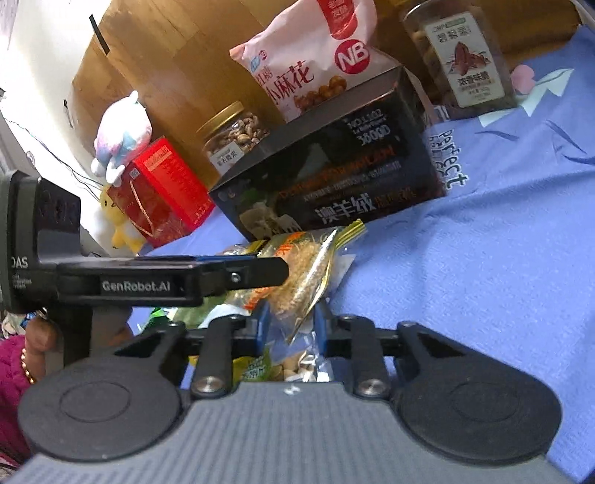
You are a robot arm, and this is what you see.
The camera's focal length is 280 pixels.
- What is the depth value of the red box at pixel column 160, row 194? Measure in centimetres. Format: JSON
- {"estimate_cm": 49}
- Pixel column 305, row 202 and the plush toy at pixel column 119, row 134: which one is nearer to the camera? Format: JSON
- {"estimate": "pixel column 305, row 202"}
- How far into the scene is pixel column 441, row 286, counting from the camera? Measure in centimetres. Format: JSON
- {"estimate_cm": 13}
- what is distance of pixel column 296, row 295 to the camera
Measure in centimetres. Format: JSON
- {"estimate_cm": 15}
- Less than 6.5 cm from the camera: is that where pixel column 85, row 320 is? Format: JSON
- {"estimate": false}
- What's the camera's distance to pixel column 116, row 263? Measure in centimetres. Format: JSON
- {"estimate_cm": 12}
